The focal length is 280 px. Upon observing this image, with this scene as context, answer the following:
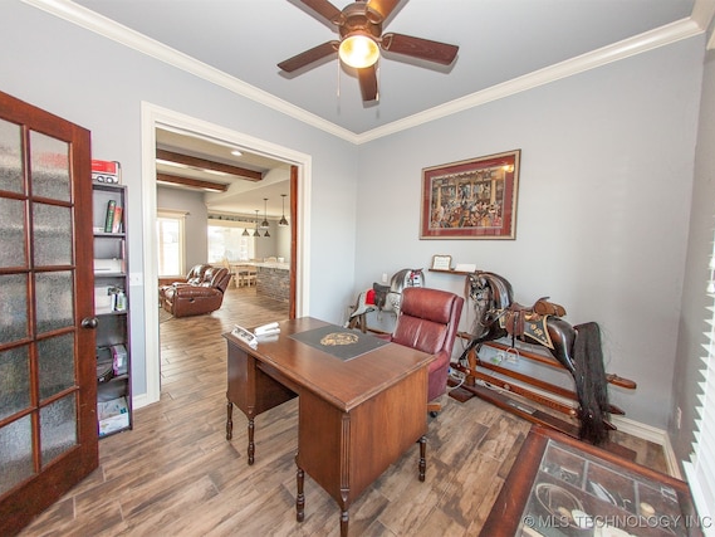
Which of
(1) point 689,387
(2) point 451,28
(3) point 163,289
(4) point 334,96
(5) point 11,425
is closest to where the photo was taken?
(5) point 11,425

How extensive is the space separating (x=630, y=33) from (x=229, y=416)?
12.5 feet

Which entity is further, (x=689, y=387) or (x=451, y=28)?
(x=451, y=28)

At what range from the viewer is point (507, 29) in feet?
6.48

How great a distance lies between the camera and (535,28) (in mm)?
1961

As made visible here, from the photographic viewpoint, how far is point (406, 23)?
6.38 ft

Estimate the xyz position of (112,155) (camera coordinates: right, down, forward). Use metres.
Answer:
(-1.83, -0.84, 2.05)

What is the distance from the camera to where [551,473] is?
0.96m

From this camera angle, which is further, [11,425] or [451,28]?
[451,28]

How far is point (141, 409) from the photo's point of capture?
7.37 ft

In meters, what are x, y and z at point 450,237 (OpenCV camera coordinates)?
(0.99, -0.34, 3.07)

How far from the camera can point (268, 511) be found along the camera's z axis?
4.75 ft

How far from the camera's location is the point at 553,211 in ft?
8.00

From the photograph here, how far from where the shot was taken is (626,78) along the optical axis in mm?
2117

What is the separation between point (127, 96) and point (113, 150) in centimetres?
44

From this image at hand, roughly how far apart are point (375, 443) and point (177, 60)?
313 centimetres

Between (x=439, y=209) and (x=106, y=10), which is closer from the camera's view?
(x=106, y=10)

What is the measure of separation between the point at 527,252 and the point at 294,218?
2556 millimetres

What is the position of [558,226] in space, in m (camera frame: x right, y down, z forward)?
(1.68, -0.35, 2.42)

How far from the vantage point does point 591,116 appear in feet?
7.42

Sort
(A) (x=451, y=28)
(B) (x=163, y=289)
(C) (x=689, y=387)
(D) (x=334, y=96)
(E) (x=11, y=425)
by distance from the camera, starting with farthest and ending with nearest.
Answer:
(B) (x=163, y=289)
(D) (x=334, y=96)
(A) (x=451, y=28)
(C) (x=689, y=387)
(E) (x=11, y=425)

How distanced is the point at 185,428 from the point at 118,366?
0.66m

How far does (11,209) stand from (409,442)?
2.26 metres
